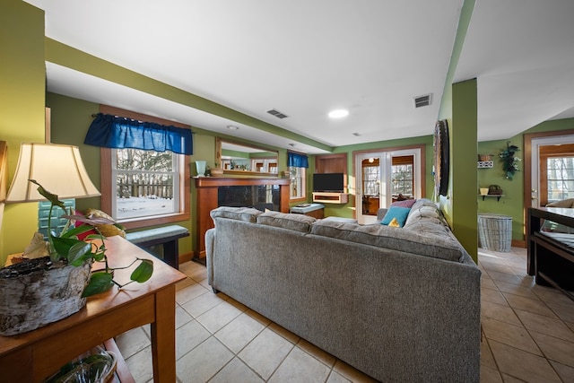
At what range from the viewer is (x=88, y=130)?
2.23m

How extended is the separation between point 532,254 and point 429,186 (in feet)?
7.20

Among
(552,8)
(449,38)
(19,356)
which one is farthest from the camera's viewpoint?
(449,38)

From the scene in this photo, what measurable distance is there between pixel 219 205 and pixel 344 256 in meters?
2.66

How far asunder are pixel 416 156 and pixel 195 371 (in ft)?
17.4

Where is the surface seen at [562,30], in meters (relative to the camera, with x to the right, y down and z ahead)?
(1.66, -0.97, 1.20)

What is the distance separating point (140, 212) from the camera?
274cm

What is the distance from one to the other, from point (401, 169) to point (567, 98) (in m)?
2.80

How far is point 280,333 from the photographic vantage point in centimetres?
160

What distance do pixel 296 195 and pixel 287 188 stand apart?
80 centimetres

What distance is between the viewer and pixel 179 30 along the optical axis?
4.77 feet

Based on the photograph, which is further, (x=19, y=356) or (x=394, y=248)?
(x=394, y=248)

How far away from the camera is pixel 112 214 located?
7.93 ft

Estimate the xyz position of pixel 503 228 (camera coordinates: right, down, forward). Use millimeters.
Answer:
(3641, 618, 3365)

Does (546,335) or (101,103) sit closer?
(546,335)

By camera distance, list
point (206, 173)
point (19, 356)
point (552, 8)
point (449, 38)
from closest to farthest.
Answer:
1. point (19, 356)
2. point (552, 8)
3. point (449, 38)
4. point (206, 173)

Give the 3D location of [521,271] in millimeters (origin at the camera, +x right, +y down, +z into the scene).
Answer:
(3131, 1065, 2672)

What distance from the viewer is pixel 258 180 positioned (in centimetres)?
414

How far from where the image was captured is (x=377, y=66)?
190 cm

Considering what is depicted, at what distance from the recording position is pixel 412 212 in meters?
2.64

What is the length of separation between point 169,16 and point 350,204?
5.18 metres

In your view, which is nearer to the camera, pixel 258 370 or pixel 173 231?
pixel 258 370

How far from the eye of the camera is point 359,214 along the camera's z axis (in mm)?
5438
